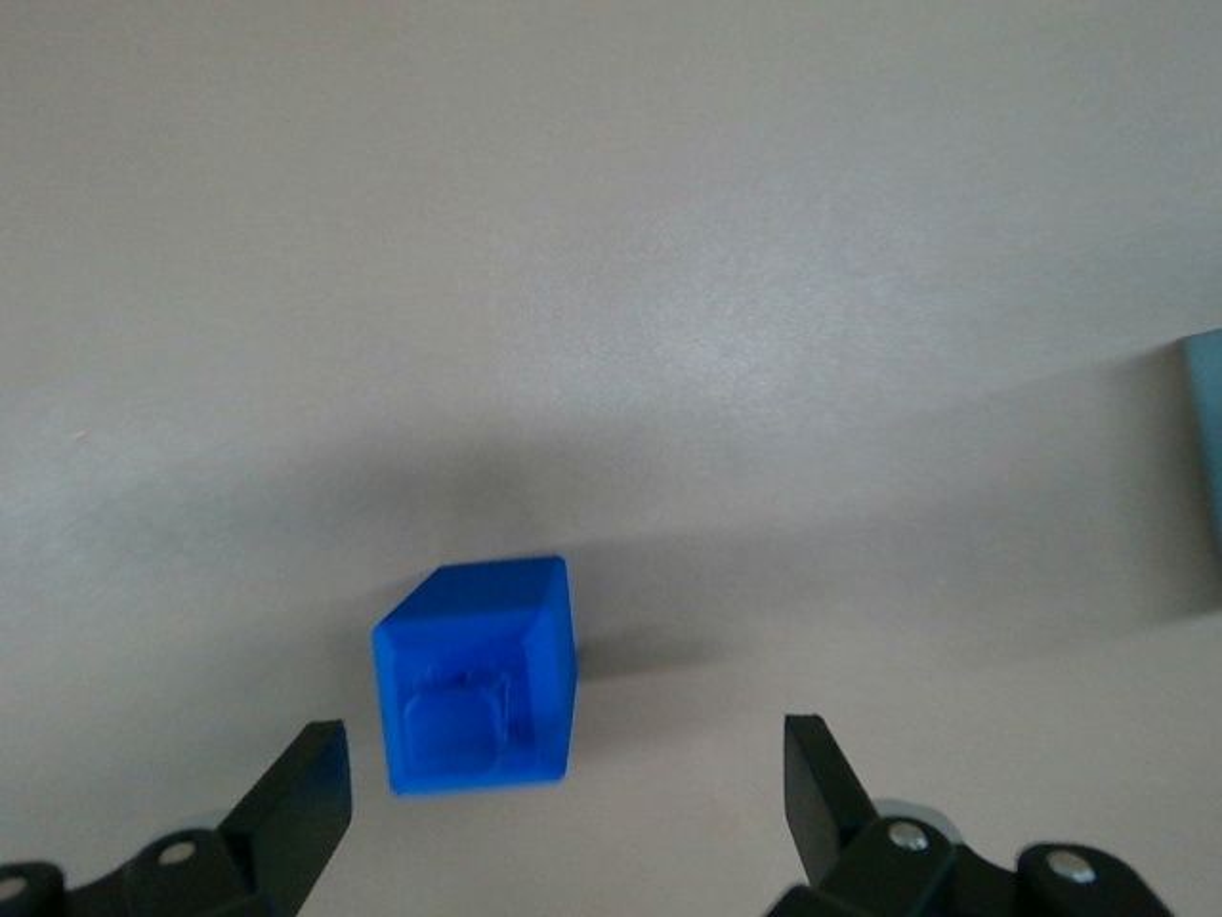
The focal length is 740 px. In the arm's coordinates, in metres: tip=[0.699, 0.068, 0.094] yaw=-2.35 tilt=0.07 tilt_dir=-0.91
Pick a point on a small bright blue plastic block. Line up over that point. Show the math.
Small bright blue plastic block: at (478, 654)
Spot straight below the gripper: (590, 596)
Error right in the image ≈ -0.025 m
Error up in the image ≈ 0.003 m
Image right, in the arm's axes = (cos(yaw), sin(yaw)) = (cos(-2.35), sin(-2.35)) = (-0.703, -0.711)
Image up, in the arm's axes = (-sin(yaw), cos(yaw)) = (0.711, -0.703)
Move = error right · image right + error up · image up = -0.025 · (-0.703, -0.711) + 0.003 · (0.711, -0.703) = (0.020, 0.016) m
New position = tip + move = (0.699, 0.068) + (0.020, 0.016) = (0.719, 0.084) m
Distance to move = √(0.020² + 0.016²) = 0.026 m
Lined up before moving (within 0.02 m)? 0.026 ≥ 0.02, so no
